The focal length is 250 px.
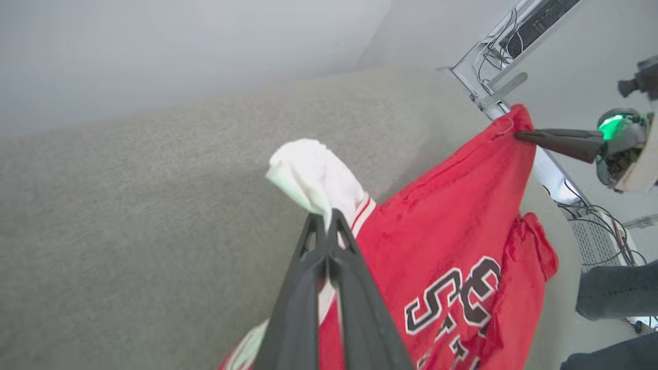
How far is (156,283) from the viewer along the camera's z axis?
0.170m

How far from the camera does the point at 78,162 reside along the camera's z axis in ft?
0.641

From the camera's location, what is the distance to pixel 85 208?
18.0cm

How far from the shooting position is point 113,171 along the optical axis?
0.201m

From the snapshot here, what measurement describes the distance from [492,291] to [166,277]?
31.1 cm

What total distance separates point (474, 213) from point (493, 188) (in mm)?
47

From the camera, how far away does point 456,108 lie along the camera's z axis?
1.582 ft

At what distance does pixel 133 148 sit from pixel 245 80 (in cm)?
24.0

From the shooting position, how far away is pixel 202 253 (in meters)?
0.190

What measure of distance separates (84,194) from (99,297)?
0.079 metres

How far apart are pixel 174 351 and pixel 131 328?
0.030 m

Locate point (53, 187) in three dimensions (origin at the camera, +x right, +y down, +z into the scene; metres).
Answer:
(-0.203, 0.010, 0.180)

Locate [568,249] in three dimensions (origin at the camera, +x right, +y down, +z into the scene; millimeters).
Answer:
(400, 125, 407)

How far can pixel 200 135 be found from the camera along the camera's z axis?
24.6cm

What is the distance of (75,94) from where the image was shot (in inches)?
11.45

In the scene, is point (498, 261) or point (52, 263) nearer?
point (52, 263)

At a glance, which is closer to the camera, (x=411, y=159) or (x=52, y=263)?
(x=52, y=263)

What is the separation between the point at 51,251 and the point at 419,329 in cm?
28.8

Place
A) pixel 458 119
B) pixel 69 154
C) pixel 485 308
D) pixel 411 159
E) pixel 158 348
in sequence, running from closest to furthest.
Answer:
pixel 158 348, pixel 69 154, pixel 485 308, pixel 411 159, pixel 458 119

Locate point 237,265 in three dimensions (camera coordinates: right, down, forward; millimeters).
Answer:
(-68, 69, 193)

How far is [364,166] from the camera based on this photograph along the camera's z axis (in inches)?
11.88

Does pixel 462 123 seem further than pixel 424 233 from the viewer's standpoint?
Yes

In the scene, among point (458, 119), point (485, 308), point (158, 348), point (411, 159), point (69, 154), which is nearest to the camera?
point (158, 348)
